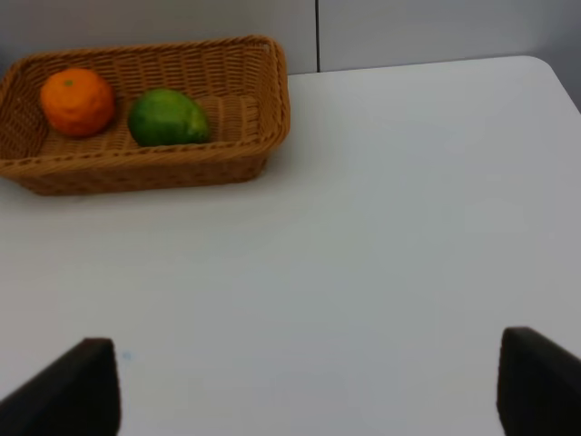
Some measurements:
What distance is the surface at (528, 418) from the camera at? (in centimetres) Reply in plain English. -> From the lens, the surface at (528, 418) is about 10.6 cm away.
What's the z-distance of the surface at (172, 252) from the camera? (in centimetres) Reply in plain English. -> By my estimate, the surface at (172, 252) is 50.8 cm from the camera.
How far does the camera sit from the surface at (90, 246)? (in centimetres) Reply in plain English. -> The range from the camera to the surface at (90, 246) is 51.6 cm.
